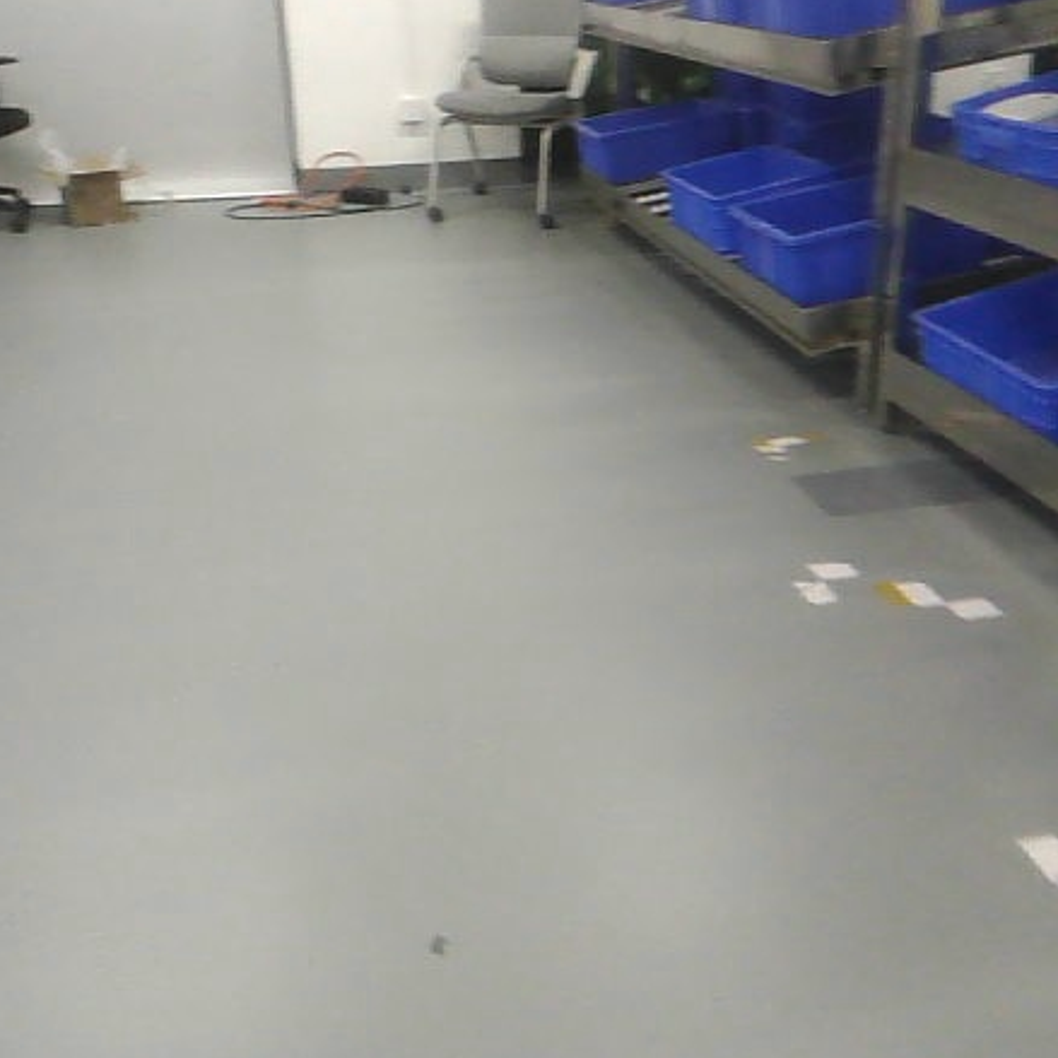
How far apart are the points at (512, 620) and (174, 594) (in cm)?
56.2
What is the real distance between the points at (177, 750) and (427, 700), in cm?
34.6
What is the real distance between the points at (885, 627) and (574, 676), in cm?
47.6
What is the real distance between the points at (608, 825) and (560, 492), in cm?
97.9
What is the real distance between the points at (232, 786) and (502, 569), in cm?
62.5
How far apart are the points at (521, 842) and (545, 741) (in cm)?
21.2
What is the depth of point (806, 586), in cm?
191.0
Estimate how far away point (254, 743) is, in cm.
158.8
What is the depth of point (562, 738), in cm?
159.3
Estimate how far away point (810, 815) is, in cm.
142.9
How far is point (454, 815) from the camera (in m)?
1.45
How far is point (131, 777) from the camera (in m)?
1.52
